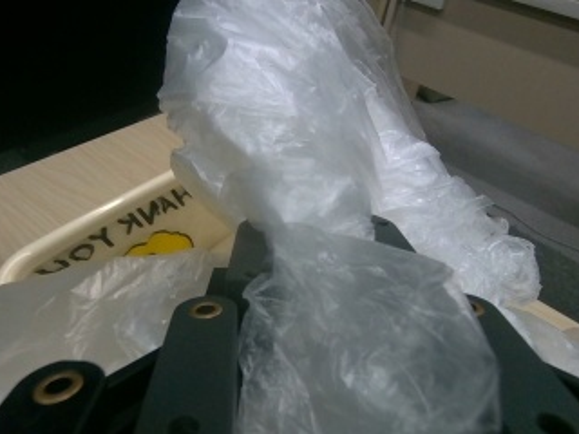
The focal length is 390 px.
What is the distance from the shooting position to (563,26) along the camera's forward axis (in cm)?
119.5

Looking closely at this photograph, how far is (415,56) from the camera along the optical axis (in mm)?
1511

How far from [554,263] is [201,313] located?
5.391ft

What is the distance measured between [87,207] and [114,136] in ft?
0.455

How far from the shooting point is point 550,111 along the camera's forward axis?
132.3 cm

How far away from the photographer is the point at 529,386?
0.186 ft

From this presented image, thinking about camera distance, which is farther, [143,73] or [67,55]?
[143,73]

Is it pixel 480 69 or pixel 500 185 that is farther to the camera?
pixel 500 185

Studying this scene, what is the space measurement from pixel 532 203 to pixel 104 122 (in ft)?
5.565

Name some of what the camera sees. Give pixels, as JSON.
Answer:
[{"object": "film", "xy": [326, 225]}]

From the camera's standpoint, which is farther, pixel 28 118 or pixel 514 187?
pixel 514 187

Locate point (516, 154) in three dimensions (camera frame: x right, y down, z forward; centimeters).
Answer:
(108.5, -29.8, 190.9)

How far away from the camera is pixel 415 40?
58.32 inches

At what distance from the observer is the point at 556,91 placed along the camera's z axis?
1.286 metres

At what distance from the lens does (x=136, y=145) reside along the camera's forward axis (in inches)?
19.89

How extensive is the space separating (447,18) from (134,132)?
1.270 meters

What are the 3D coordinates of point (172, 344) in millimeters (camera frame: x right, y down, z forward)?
(-19, 20, 62)

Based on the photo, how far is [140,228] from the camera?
245mm
